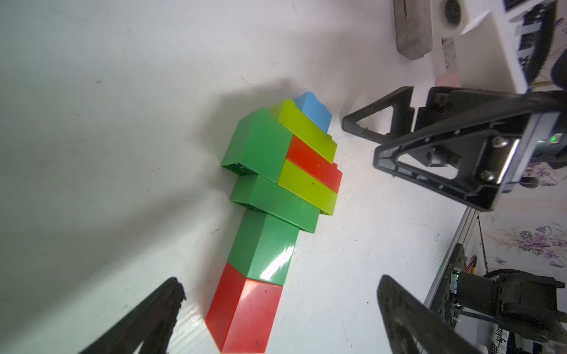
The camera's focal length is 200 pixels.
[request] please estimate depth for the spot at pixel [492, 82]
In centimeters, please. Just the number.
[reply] 14.2
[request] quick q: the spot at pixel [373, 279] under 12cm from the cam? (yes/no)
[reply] No
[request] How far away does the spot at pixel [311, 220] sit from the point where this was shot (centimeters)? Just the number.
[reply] 14.9
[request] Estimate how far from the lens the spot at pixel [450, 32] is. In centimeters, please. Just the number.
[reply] 14.6
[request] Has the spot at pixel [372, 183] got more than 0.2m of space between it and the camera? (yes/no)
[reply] Yes
